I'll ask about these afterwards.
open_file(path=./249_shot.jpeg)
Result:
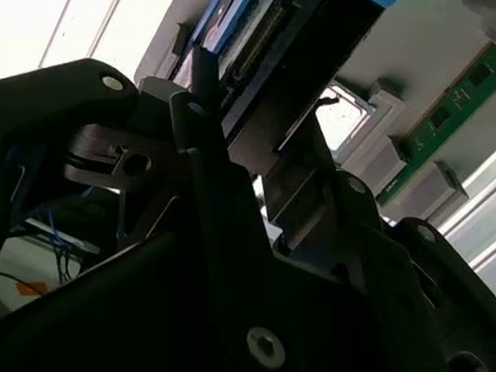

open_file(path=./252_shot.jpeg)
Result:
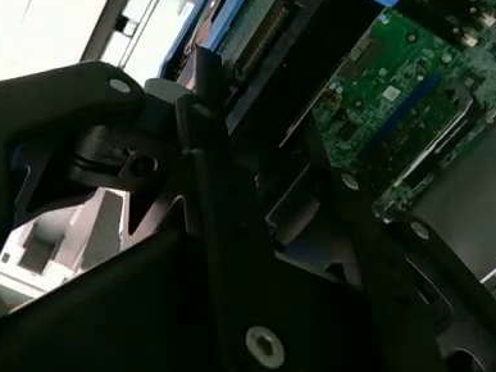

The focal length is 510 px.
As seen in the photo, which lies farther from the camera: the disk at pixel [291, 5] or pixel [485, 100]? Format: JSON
{"estimate": "pixel [485, 100]"}
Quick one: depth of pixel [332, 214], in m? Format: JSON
{"estimate_m": 0.113}
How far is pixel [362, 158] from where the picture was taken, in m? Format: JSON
{"estimate_m": 0.504}
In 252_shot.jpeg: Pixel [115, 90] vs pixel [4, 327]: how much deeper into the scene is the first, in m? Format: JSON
{"estimate_m": 0.044}
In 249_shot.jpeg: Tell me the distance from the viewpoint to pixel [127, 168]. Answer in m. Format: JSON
{"estimate_m": 0.112}
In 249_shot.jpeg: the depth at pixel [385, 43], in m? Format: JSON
{"estimate_m": 0.266}
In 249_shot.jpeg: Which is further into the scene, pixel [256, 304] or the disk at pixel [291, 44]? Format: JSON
{"estimate": "disk at pixel [291, 44]"}
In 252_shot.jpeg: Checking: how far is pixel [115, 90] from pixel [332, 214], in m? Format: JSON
{"estimate_m": 0.054}
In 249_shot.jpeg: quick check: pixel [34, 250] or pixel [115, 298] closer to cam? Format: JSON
{"estimate": "pixel [115, 298]"}
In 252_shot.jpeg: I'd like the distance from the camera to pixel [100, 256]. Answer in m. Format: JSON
{"estimate_m": 0.451}
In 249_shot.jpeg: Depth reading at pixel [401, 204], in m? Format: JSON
{"estimate_m": 0.322}
